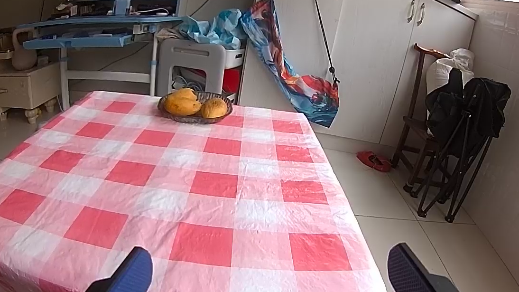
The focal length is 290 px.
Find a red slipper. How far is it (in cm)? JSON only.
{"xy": [374, 160], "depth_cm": 149.8}
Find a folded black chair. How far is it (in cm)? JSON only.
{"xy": [459, 144], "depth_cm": 99.3}
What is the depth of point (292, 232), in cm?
29.7
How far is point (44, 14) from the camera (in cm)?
124.4
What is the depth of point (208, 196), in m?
0.33
